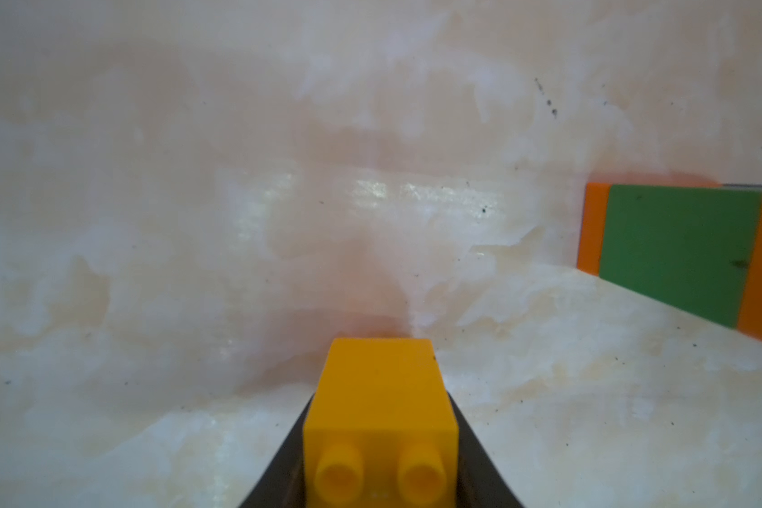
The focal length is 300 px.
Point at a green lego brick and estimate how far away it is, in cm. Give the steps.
Pixel: (679, 235)
Opposite edges: (663, 302), (688, 187)
Size in the image = √((688 - 663)² + (302 - 187)²) = 118 px
Real size ≈ 3.1 cm
Distance = focal length × real size / size in the image = 300 × 3.1 / 118 = 7.9 cm
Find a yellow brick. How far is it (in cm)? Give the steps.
Pixel: (380, 425)
Opposite edges: (304, 423), (456, 423)
Size in the image = 456 - 304 = 152 px
Real size ≈ 3.3 cm
Distance = focal length × real size / size in the image = 300 × 3.3 / 152 = 6.5 cm
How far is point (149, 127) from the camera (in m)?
0.086
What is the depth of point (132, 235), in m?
0.090
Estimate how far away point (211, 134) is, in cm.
8.9
